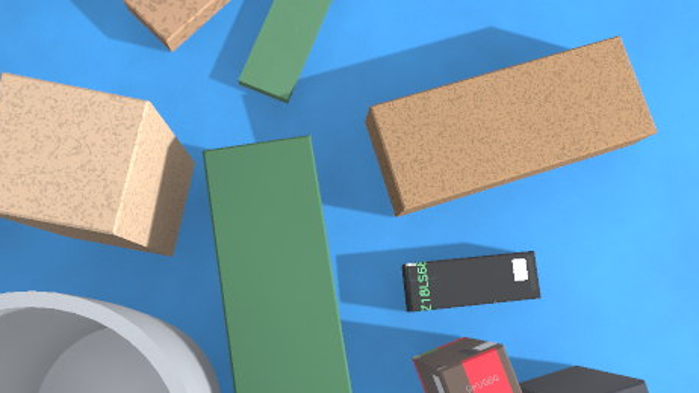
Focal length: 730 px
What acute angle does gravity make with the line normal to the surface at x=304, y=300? 0 deg
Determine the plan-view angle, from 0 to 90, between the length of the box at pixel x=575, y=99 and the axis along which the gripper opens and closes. 16 deg
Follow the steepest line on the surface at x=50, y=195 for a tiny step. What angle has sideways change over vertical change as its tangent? 90 deg
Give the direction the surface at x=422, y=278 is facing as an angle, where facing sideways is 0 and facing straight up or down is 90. 90 deg
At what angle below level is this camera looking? 81 deg
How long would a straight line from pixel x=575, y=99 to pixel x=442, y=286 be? 9.7 centimeters
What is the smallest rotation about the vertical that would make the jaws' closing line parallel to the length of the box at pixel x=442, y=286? 5 deg
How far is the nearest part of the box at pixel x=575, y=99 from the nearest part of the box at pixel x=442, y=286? 2.1 centimeters
